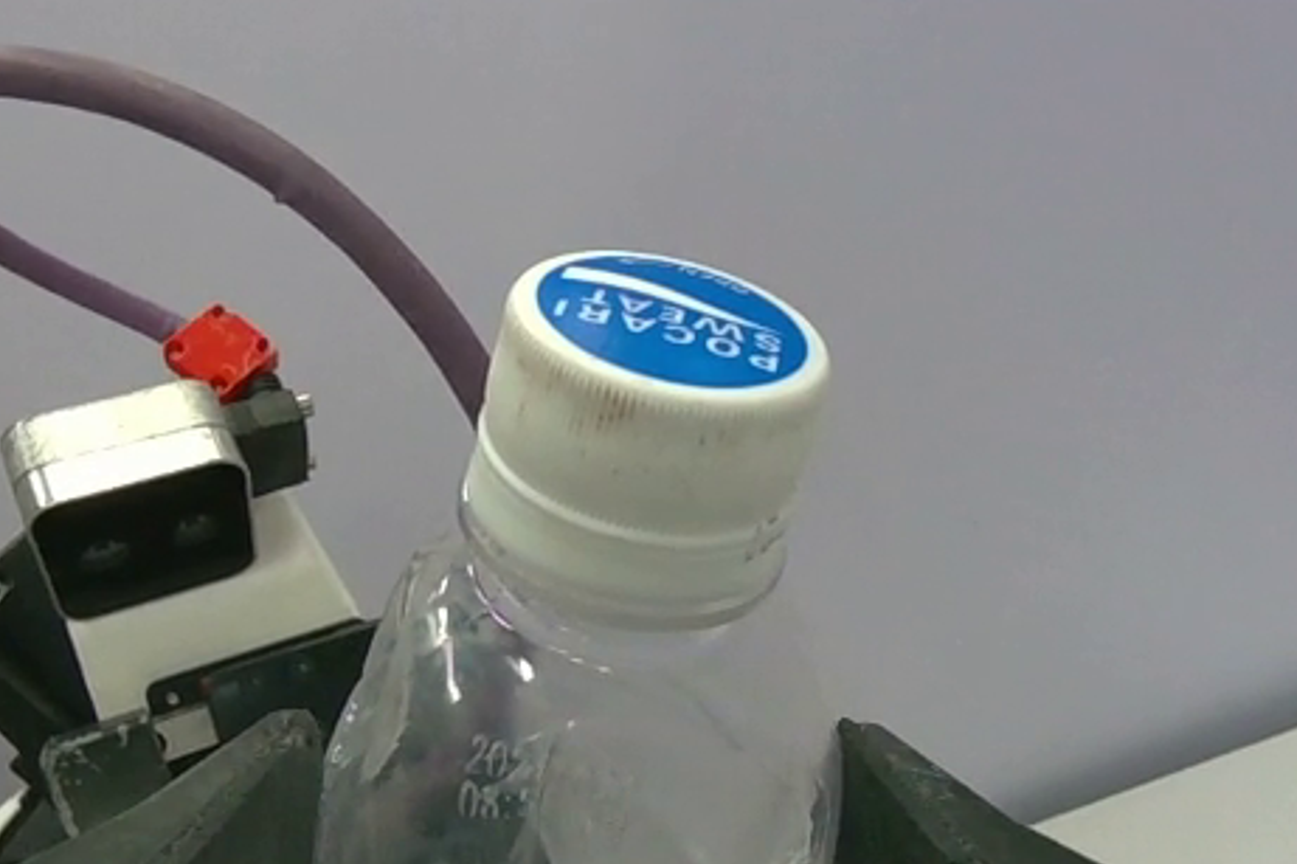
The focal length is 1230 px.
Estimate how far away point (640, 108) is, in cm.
56.4
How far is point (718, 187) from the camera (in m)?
0.585
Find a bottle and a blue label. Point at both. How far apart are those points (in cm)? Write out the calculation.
Bottle: at (578, 811), depth ≈ 12.5 cm
Blue label: at (654, 313), depth ≈ 11.9 cm
Gap across the image ≈ 5.0 cm
Depth gap = 12.5 − 11.9 = 0.6 cm
Total distance = √(gap across the image² + depth gap²) = √(5.0² + 0.6²) = 5.0 cm
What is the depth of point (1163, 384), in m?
0.652
